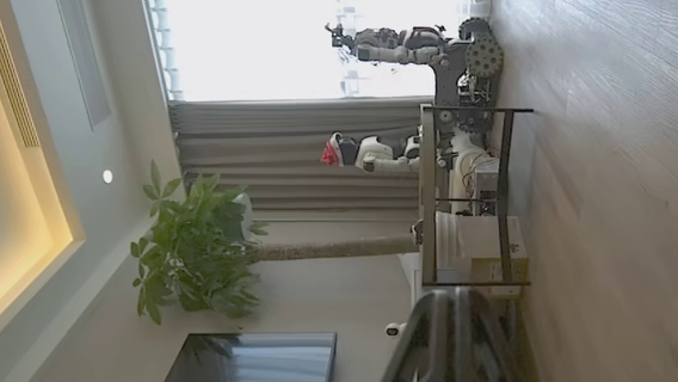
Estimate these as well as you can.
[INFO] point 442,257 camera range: 253 cm
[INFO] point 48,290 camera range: 360 cm
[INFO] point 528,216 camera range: 242 cm
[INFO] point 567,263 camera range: 179 cm
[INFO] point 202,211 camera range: 394 cm
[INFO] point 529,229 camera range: 237 cm
